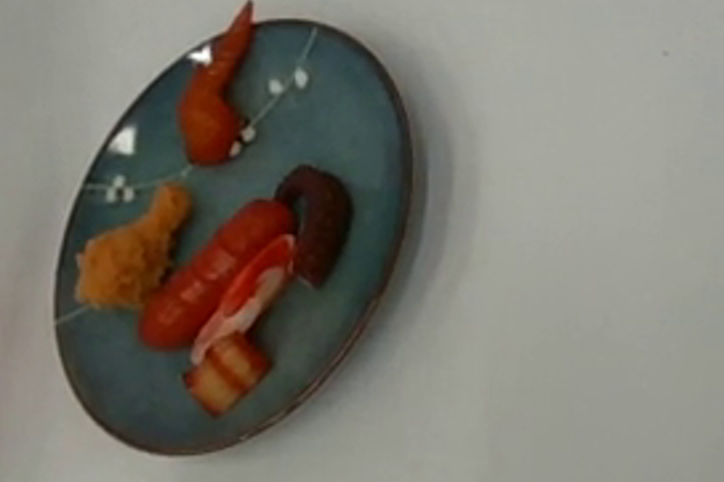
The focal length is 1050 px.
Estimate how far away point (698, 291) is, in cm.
36.5
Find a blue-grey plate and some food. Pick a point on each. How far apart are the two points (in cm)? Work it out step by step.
Blue-grey plate: pixel (315, 99), depth ≈ 47.8 cm
Food: pixel (121, 267), depth ≈ 49.0 cm
Difference across the image ≈ 11.8 cm
Depth difference = 49.0 − 47.8 = 1.2 cm
Distance = √(difference across the image² + depth difference²) = √(11.8² + 1.2²) = 11.9 cm
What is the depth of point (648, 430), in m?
0.362
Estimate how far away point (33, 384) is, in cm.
56.5
